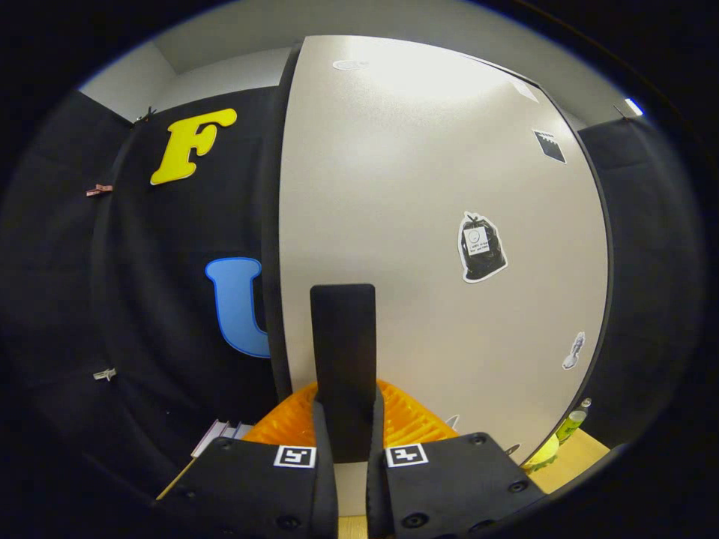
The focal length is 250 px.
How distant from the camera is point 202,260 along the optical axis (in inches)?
21.38

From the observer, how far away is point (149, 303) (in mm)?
497

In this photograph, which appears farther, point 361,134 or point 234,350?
point 234,350

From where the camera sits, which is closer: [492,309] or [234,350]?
[492,309]

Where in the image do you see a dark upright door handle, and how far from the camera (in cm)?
[343,352], 11.7 cm

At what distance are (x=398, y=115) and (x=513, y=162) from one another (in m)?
0.111

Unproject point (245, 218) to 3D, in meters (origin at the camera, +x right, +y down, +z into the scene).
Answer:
(-0.286, -0.151, 0.562)

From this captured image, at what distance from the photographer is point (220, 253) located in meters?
0.552

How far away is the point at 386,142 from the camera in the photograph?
15.8cm

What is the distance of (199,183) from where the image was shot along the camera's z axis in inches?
21.16

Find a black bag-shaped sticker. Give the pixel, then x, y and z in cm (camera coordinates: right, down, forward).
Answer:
(482, 247), at (9.1, -1.9, 16.6)

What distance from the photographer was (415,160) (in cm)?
16.0

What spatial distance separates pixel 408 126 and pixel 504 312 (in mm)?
184

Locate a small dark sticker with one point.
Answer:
[549,145]

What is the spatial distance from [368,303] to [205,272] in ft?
1.916

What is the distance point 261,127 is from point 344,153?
2.043 ft

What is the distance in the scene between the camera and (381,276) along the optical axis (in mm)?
161

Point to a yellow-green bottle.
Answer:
(570, 424)

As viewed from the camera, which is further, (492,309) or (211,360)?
(211,360)

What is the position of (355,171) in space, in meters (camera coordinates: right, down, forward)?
(-0.002, -0.077, 0.157)

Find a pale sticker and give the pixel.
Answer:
(573, 351)

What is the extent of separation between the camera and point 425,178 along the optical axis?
0.530 ft
